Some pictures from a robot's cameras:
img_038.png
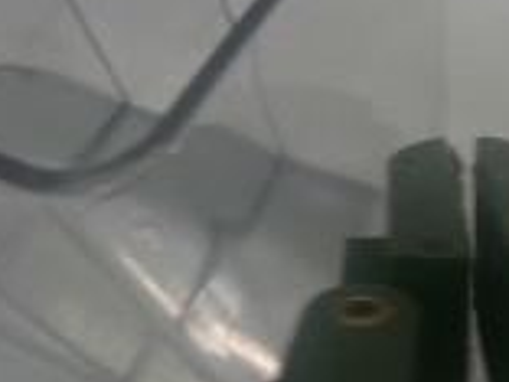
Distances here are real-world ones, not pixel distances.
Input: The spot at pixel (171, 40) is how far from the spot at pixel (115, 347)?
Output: 0.093m
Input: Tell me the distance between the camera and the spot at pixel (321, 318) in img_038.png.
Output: 0.072m
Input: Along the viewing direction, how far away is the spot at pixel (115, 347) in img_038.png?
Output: 0.136m
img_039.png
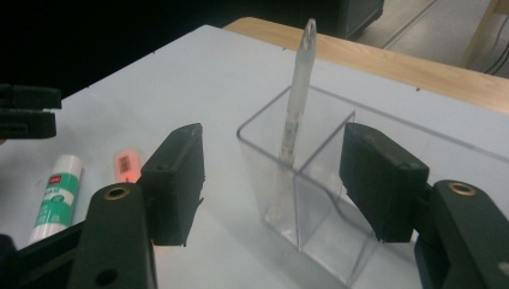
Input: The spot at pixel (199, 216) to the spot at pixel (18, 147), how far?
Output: 0.277m
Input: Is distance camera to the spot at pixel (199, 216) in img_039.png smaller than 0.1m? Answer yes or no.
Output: no
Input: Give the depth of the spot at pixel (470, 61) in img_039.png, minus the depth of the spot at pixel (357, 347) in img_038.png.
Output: 1.292m
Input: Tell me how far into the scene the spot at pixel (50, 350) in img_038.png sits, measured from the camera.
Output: 0.147m
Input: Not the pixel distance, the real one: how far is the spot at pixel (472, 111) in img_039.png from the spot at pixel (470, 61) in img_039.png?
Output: 1.471m
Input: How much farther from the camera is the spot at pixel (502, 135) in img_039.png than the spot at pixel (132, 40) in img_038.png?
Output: 0.045m
